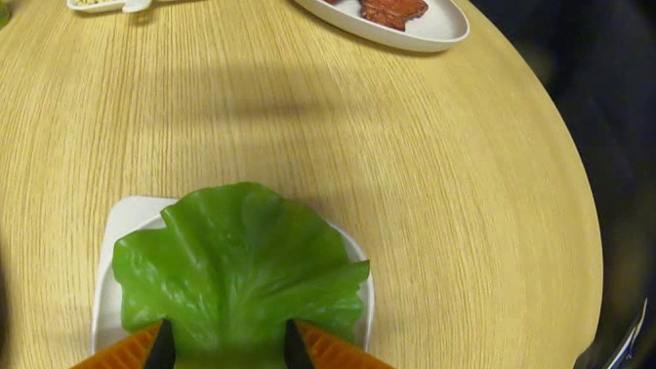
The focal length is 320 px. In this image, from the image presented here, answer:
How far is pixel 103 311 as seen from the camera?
0.386 feet

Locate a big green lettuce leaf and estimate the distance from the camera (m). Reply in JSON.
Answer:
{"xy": [232, 264], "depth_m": 0.133}

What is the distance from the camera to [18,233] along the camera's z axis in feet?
0.398

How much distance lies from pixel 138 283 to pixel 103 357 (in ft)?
0.157

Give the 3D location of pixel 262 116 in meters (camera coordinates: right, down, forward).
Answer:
(-0.039, -0.049, 0.193)

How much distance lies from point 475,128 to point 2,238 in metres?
0.356

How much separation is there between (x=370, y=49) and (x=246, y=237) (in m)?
0.201

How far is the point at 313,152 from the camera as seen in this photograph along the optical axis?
0.193 meters

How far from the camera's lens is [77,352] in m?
0.109

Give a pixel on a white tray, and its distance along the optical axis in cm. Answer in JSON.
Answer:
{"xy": [120, 225], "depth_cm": 14.2}

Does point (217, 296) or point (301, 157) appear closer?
point (217, 296)

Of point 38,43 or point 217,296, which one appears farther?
point 38,43

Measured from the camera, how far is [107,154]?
0.158 meters

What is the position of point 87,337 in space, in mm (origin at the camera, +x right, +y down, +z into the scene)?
(-121, 96, 115)

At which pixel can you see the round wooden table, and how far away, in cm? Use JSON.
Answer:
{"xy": [223, 128], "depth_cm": 18.4}

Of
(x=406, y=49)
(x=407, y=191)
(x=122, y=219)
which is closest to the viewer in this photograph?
(x=122, y=219)

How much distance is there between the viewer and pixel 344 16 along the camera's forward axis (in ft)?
0.704

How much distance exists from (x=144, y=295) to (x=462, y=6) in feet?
1.695

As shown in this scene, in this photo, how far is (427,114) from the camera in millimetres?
232

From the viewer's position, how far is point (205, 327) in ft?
0.395
